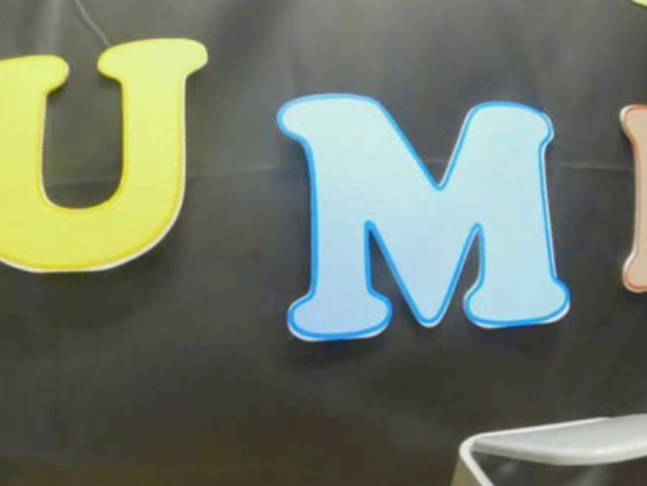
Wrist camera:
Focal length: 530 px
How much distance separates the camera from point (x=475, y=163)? Maybe 0.641 meters.
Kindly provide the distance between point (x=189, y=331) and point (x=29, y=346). They're about 0.208 meters apart.
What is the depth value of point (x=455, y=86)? I'd estimate 0.643 meters.
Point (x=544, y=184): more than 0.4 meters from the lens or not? Yes.
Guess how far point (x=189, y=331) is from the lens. The camera is 0.599 meters from point (x=189, y=331).
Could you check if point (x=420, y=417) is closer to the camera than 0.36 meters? No.
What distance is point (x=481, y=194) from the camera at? Approximately 0.640 meters.
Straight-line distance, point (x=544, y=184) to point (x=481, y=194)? The distance is about 0.089 meters.
